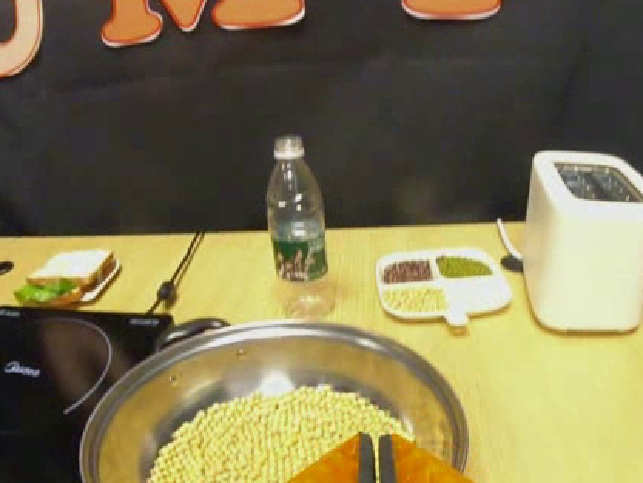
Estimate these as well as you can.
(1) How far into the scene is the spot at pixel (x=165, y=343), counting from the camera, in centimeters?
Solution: Roughly 42.5 cm from the viewpoint.
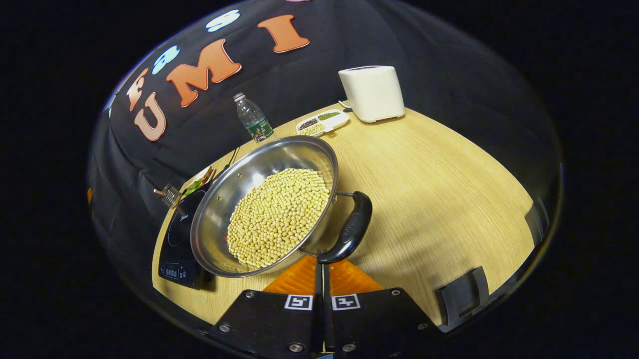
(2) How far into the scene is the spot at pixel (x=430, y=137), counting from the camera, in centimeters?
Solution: Roughly 24.4 cm from the viewpoint.
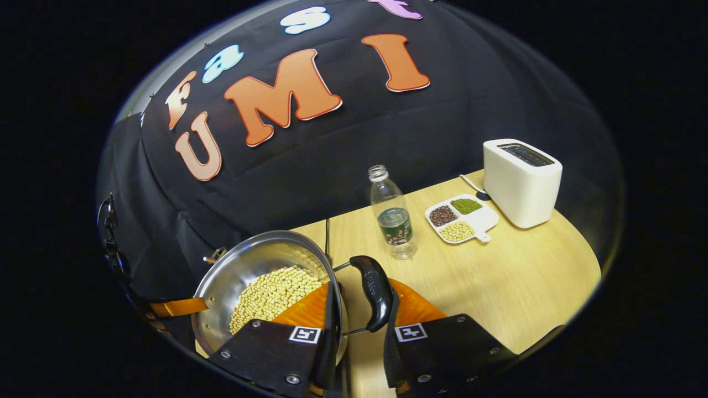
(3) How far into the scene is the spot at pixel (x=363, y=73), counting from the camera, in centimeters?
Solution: Roughly 40.7 cm from the viewpoint.
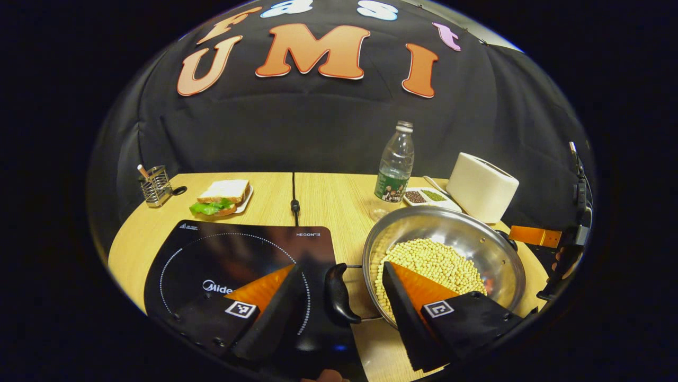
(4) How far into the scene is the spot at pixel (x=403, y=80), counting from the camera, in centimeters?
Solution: Roughly 45.0 cm from the viewpoint.
